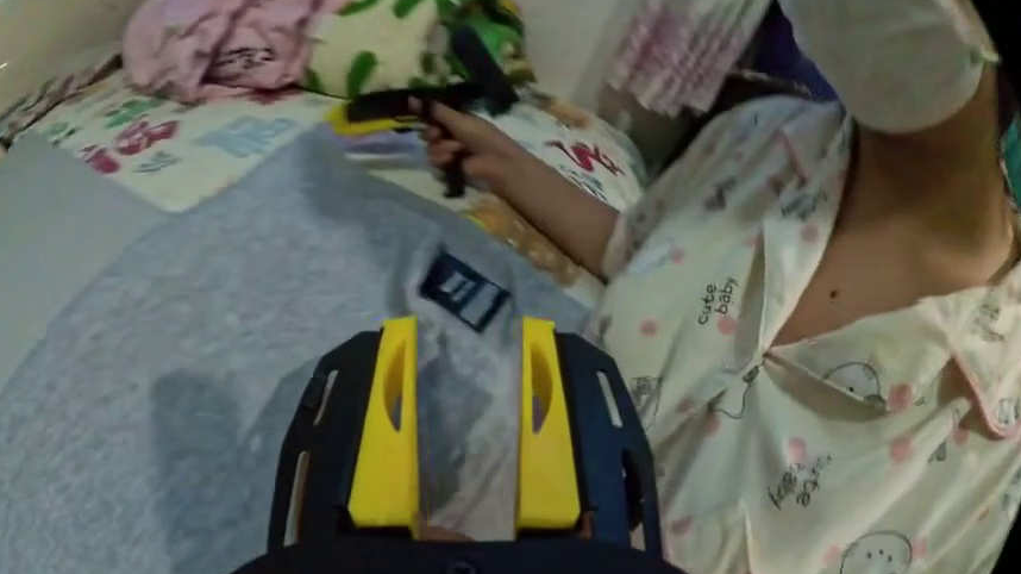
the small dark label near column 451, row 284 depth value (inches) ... 14.4
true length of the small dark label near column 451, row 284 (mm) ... 86
